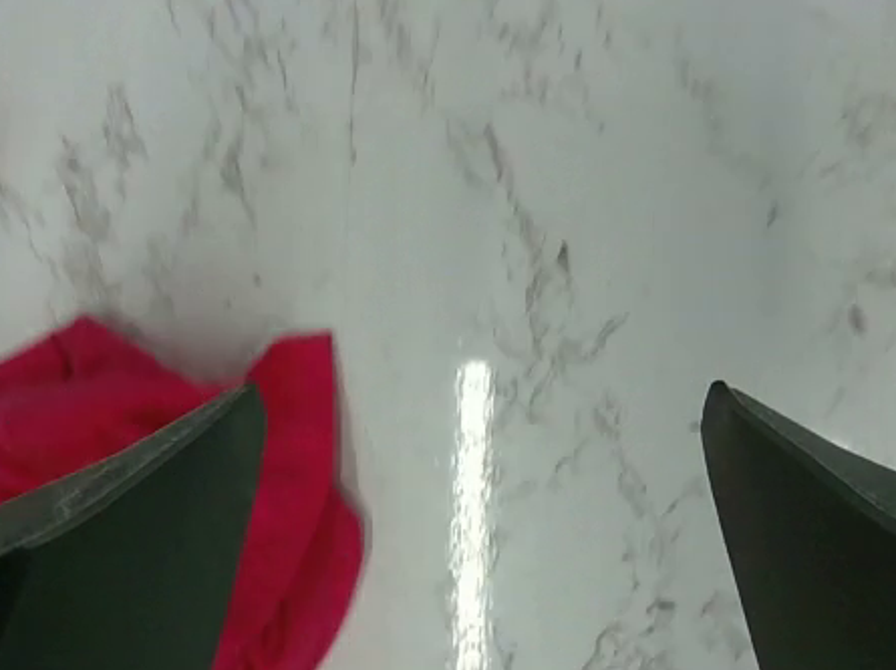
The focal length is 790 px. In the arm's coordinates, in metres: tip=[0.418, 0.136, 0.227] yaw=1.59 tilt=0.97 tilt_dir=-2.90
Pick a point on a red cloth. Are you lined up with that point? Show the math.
Red cloth: at (57, 407)
Going straight down, the gripper lands at: (634, 372)
Error right in the image ≈ -0.281 m
Error up in the image ≈ -0.017 m
Image right, in the arm's axes = (cos(yaw), sin(yaw)) = (cos(1.59), sin(1.59)) = (-0.019, 1.000)
Image up, in the arm's axes = (-sin(yaw), cos(yaw)) = (-1.000, -0.019)
Move = error right × image right + error up × image up = -0.281 × (-0.019, 1.000) + (-0.017) × (-1.000, -0.019) = (0.022, -0.281) m
Target = tip + move = (0.418, 0.136) + (0.022, -0.281) = (0.440, -0.145) m
Distance to move = √(0.022² + (-0.281)²) = 0.282 m
Lined up (within 0.02 m)? 0.282 ≥ 0.02, so no
